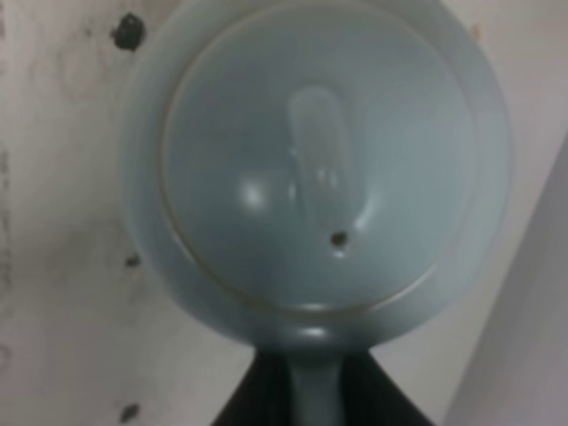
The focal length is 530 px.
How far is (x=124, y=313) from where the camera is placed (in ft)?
0.70

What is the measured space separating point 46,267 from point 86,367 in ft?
0.31

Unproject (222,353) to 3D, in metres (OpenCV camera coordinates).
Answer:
(-0.030, 0.069, 0.267)

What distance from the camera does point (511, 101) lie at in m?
0.33

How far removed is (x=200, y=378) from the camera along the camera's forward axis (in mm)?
266

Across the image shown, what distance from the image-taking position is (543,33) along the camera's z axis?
0.32 metres

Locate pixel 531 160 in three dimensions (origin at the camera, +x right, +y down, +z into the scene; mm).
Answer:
(179, -40, 390)

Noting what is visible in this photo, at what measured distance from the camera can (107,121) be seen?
17.2 centimetres

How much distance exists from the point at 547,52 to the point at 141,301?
0.28 m

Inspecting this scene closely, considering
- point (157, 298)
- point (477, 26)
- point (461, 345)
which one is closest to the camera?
point (157, 298)

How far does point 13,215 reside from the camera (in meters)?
0.17

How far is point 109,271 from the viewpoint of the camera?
20.0cm

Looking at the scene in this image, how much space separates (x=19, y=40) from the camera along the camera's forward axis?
0.478ft

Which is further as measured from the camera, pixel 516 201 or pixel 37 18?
pixel 516 201

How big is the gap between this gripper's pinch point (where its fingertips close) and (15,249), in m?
0.11

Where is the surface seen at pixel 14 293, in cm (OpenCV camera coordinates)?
(-9.0, 2.6, 18.1)

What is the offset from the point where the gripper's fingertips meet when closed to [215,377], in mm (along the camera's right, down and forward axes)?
(-39, 51, 153)

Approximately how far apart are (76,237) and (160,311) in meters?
0.06

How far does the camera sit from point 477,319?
1.488 ft

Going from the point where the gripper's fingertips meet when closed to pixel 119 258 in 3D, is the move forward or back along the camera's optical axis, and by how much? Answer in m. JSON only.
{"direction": "forward", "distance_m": 0.080}

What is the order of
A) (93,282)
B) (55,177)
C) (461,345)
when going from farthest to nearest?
(461,345) > (93,282) > (55,177)

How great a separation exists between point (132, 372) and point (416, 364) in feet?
0.85

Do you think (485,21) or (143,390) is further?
(485,21)

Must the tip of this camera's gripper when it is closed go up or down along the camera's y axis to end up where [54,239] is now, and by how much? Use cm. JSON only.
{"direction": "up", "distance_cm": 2.3}

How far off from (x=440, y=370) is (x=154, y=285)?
0.32 m

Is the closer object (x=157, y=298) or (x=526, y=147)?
(x=157, y=298)

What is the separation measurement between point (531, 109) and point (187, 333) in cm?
26.5
